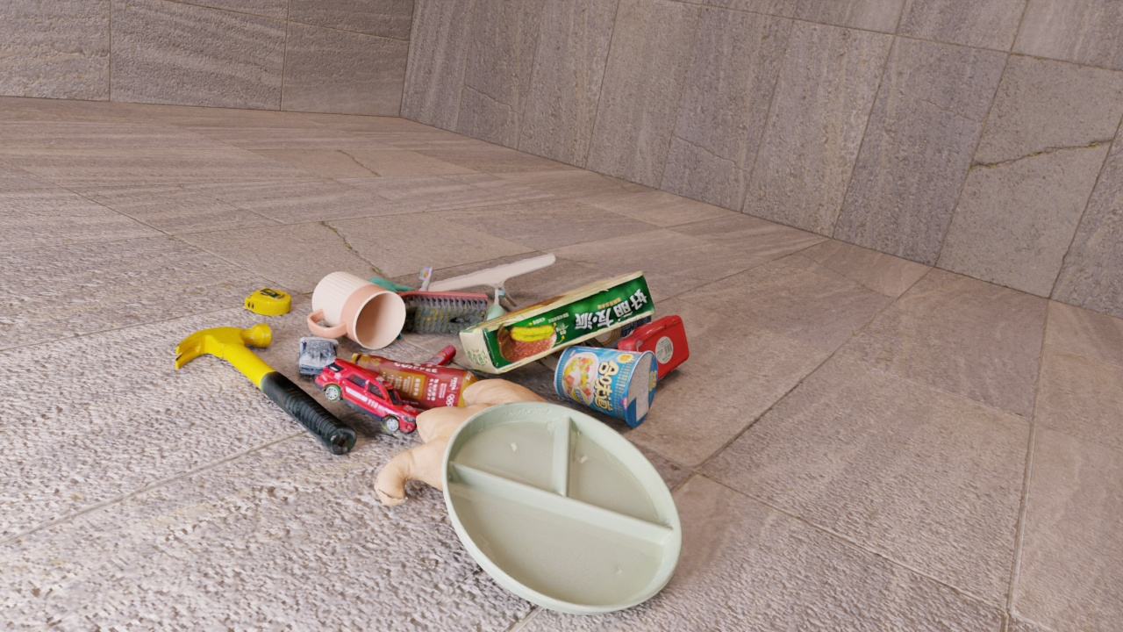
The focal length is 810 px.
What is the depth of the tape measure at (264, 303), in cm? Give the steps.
Edge pixels: (245, 298), (291, 306)
Real size ≈ 6.6 cm
Size in the image = √((291 − 245)² + (306 − 298)²) = 47 px
Distance from the camera = focal length × real size / size in the image = 810 × 6.6 / 47 = 113.7 cm
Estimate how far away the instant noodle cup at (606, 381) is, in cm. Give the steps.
Edge pixels: (554, 382), (657, 382)
Real size ≈ 13.2 cm
Size in the image = 657 − 554 = 103 px
Distance from the camera = focal length × real size / size in the image = 810 × 13.2 / 103 = 103.8 cm
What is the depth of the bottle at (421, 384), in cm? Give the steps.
Edge pixels: (350, 361), (478, 379)
Real size ≈ 15.0 cm
Size in the image = √((478 − 350)² + (379 − 361)²) = 129 px
Distance from the camera = focal length × real size / size in the image = 810 × 15.0 / 129 = 94.2 cm
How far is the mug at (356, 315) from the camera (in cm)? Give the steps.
Edge pixels: (311, 298), (405, 322)
Real size ≈ 13.1 cm
Size in the image = √((405 − 311)² + (322 − 298)²) = 97 px
Distance from the camera = focal length × real size / size in the image = 810 × 13.1 / 97 = 109.4 cm
